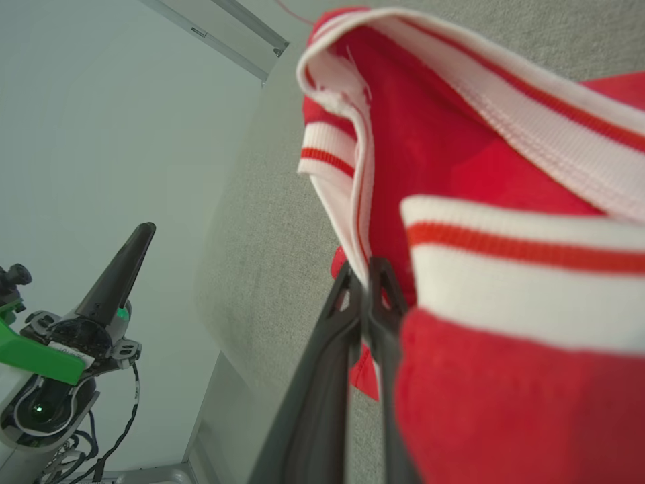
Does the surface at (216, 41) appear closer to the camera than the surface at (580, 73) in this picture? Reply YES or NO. NO
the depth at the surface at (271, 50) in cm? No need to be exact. 95 centimetres
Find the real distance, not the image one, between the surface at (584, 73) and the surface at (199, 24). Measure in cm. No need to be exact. 97 centimetres
